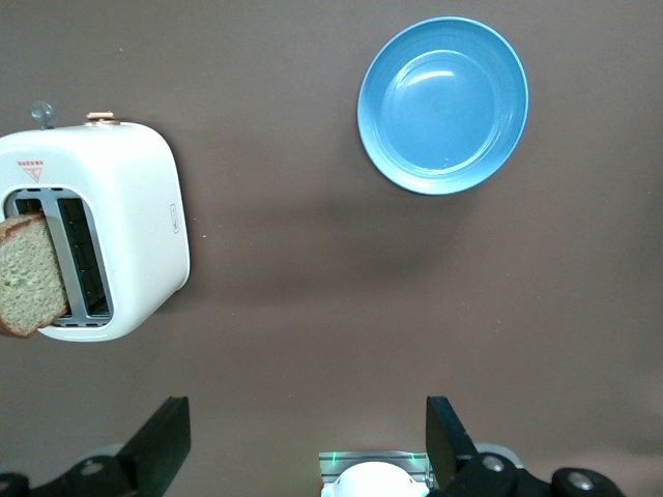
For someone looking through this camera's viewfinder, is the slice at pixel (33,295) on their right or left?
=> left
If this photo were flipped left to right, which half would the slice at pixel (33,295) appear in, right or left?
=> right
